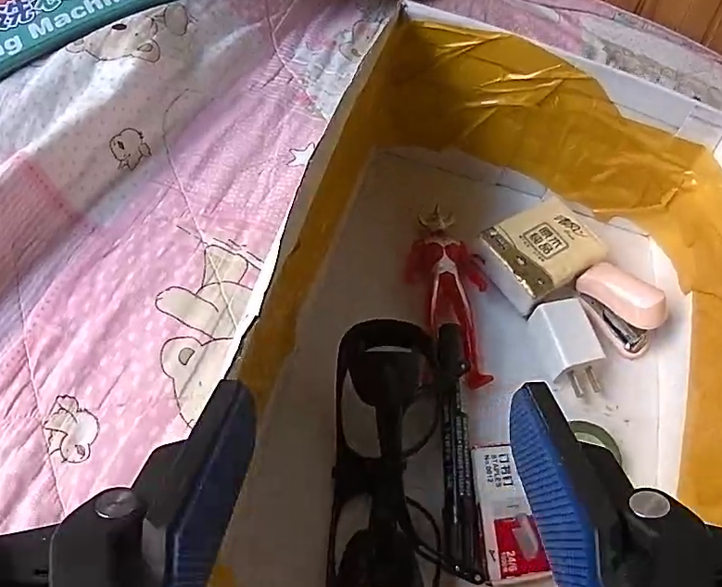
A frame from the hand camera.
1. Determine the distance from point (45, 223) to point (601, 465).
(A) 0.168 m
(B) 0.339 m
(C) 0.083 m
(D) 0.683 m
B
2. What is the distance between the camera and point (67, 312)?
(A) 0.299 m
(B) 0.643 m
A
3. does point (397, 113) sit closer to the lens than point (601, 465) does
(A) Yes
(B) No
B
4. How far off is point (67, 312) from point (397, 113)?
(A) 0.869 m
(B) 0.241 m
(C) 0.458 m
B
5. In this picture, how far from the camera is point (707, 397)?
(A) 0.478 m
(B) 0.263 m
B
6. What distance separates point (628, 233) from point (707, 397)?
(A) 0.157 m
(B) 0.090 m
A
